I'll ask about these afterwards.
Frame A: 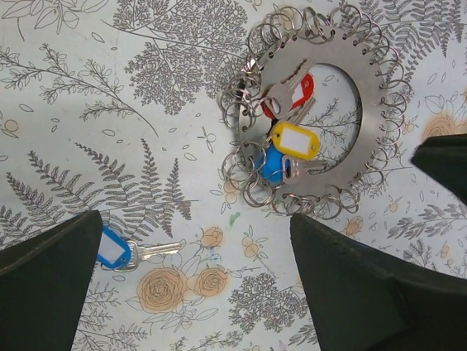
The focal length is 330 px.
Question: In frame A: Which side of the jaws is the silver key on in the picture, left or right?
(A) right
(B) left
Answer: B

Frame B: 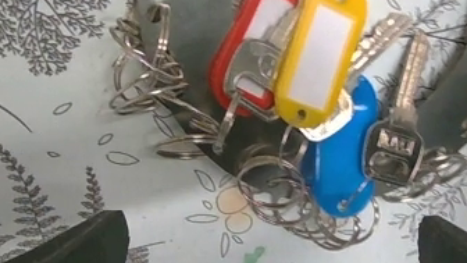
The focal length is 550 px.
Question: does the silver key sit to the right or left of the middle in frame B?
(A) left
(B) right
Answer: B

